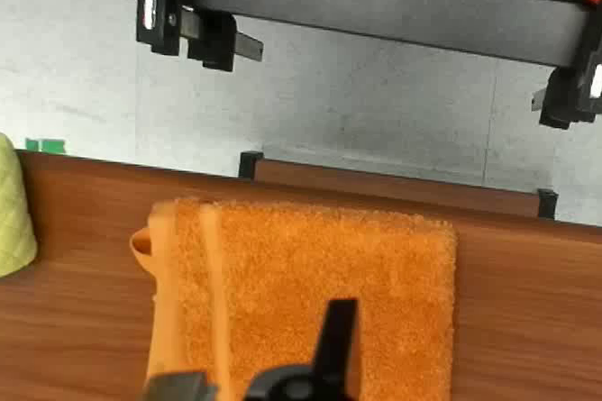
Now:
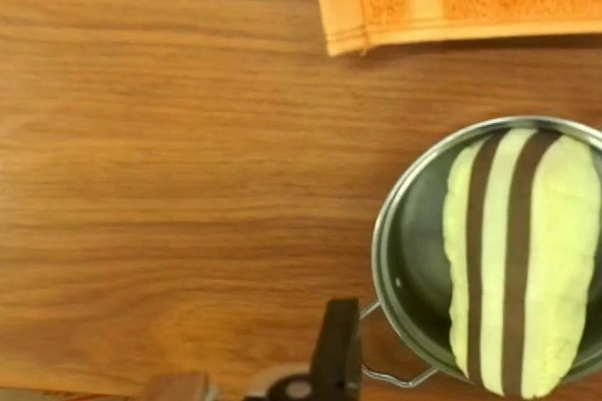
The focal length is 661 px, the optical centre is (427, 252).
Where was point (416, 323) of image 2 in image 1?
out of view
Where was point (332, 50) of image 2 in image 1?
out of view
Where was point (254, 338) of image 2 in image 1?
out of view
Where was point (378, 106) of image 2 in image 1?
out of view
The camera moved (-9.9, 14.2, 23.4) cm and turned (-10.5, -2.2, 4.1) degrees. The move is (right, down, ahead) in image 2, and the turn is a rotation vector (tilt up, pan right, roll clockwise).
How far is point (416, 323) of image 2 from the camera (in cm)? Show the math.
Same point in image 1: out of view, so can't triangulate
Depth ~ 23.7 cm
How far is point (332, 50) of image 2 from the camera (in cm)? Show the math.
Same point in image 1: out of view, so can't triangulate
Depth ~ 20.4 cm
